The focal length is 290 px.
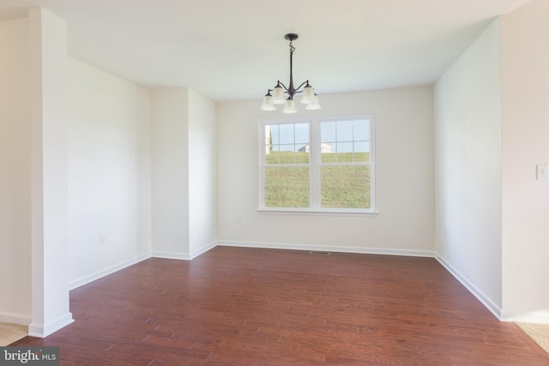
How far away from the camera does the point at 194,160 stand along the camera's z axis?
4520 millimetres

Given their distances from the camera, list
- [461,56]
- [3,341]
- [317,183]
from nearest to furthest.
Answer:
[3,341] → [461,56] → [317,183]

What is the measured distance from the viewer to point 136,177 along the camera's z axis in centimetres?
429

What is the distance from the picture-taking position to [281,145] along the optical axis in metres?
5.07

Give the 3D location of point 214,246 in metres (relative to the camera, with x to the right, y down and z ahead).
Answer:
(-1.05, 1.11, 5.12)

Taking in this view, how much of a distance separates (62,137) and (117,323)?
5.34 feet

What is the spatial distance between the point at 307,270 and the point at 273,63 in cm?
261

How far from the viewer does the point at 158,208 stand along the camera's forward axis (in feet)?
14.8

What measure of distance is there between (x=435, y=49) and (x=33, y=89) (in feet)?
12.2

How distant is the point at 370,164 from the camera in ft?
15.3

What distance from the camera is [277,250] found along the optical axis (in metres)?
4.87

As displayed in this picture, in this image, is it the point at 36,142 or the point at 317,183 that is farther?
the point at 317,183

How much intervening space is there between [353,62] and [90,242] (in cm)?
375

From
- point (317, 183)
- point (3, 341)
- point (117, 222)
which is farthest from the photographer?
point (317, 183)

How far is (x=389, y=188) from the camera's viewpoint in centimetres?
454

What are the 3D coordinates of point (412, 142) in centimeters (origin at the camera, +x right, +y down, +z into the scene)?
(208, -61, 444)

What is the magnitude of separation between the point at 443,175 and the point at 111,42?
419 centimetres

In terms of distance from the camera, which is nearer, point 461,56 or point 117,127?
point 461,56

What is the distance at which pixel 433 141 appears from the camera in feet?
14.3

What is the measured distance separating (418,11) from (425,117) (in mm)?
2323

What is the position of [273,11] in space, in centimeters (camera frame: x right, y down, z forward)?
(-1, -138, 237)

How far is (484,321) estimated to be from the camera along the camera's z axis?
8.02 feet

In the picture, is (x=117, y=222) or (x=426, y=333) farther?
(x=117, y=222)
